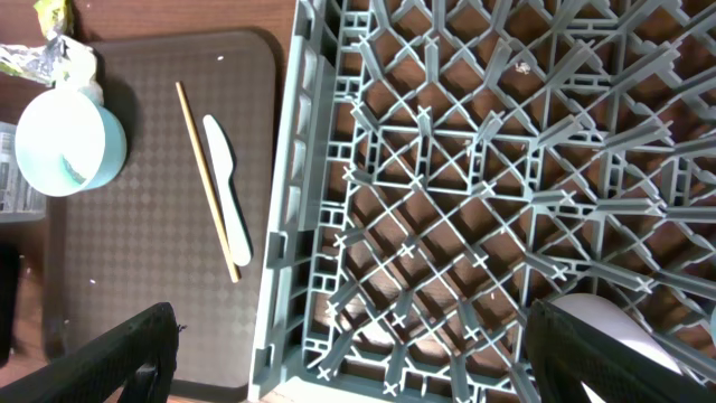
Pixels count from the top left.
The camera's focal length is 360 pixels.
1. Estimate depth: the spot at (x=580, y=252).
Around 12.6 in.
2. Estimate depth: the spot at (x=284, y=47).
Around 15.8 in.
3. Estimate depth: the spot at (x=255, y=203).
Around 15.8 in.
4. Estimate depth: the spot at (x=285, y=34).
Around 15.9 in.
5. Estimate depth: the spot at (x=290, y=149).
Around 11.7 in.
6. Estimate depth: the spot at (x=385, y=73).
Around 14.4 in.
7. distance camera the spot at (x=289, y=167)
Around 11.7 in.
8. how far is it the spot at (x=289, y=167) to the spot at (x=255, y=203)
Around 4.8 in.
